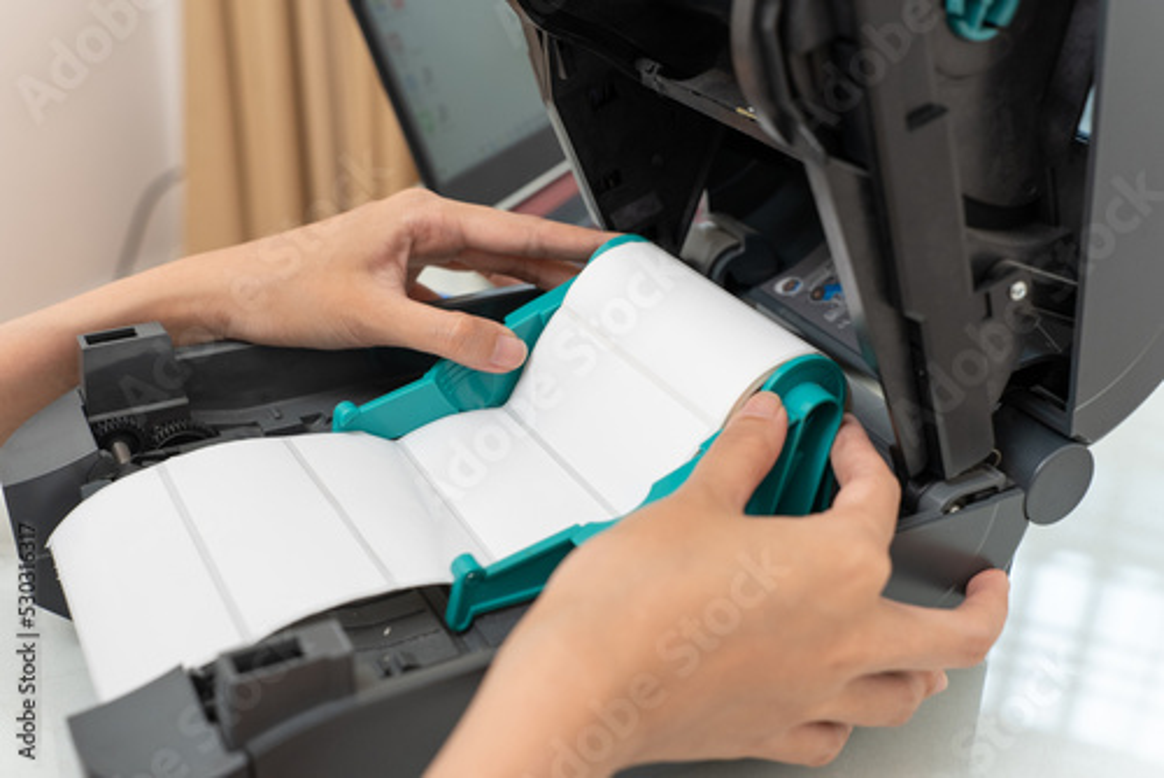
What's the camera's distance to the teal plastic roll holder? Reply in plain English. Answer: Depth: 22.4 inches.
